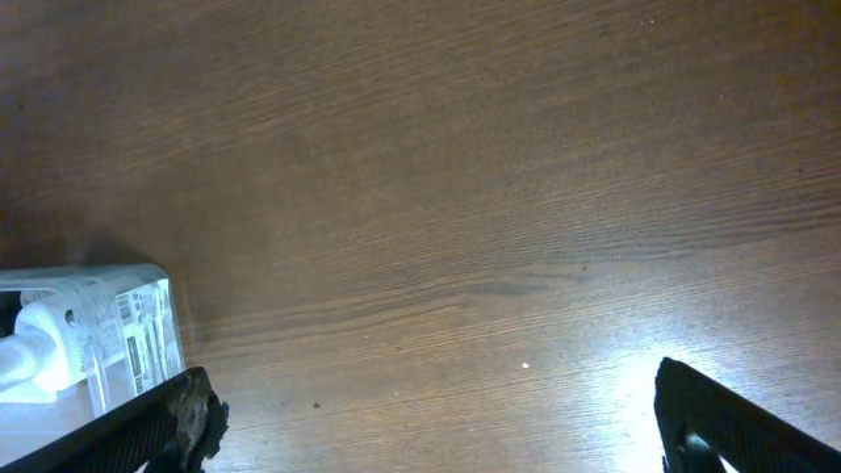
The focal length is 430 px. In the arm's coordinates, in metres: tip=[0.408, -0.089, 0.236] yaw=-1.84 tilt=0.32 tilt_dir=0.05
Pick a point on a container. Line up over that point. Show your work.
Container: pixel (92, 352)
Spot straight below the gripper: (449, 240)
Error right in the picture: about -0.236 m
Error up in the picture: about -0.070 m
Picture right, in the arm's axes = (cos(yaw), sin(yaw)) = (cos(-1.84), sin(-1.84)) = (-0.266, -0.964)
Picture up, in the arm's axes = (-sin(yaw), cos(yaw)) = (0.964, -0.266)
Move = error right * picture right + error up * picture up = -0.236 * (-0.266, -0.964) + (-0.070) * (0.964, -0.266) = (-0.005, 0.246) m
Goal = tip + move = (0.408, -0.089) + (-0.005, 0.246) = (0.403, 0.157) m
Distance to move = sqrt((-0.005)^2 + 0.246^2) = 0.246 m
Lined up before moving (within 0.02 m)? 0.246 >= 0.02, so no
